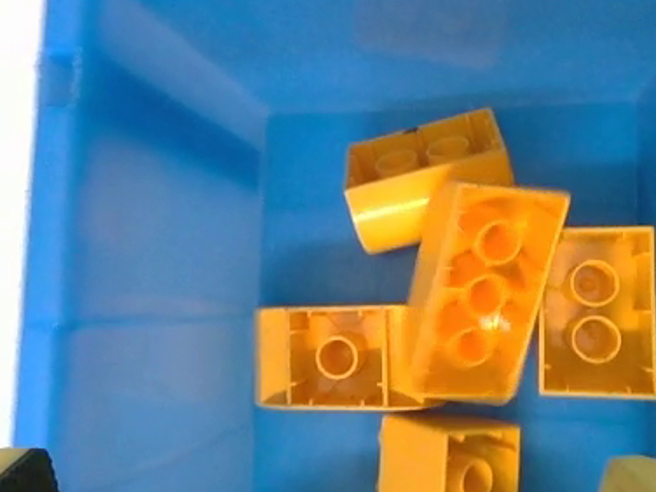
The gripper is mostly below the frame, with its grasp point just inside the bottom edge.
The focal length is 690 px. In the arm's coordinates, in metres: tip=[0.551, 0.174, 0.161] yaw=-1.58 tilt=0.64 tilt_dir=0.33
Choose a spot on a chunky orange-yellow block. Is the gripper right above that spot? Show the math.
Chunky orange-yellow block: at (599, 334)
Spot straight below the gripper: (416, 400)
Offset right in the picture ≈ 0.052 m
Offset up in the picture ≈ 0.020 m
Picture right, in the arm's axes = (cos(yaw), sin(yaw)) = (cos(-1.58), sin(-1.58)) = (-0.009, -1.000)
Picture up, in the arm's axes = (-sin(yaw), cos(yaw)) = (1.000, -0.009)
Move = offset right · picture right + offset up · picture up = 0.052 · (-0.009, -1.000) + 0.020 · (1.000, -0.009) = (0.020, -0.052) m
Goal = tip + move = (0.551, 0.174) + (0.020, -0.052) = (0.571, 0.122) m
Distance to move = √(0.020² + (-0.052)²) = 0.056 m
Lined up (within 0.02 m)? 0.056 ≥ 0.02, so no
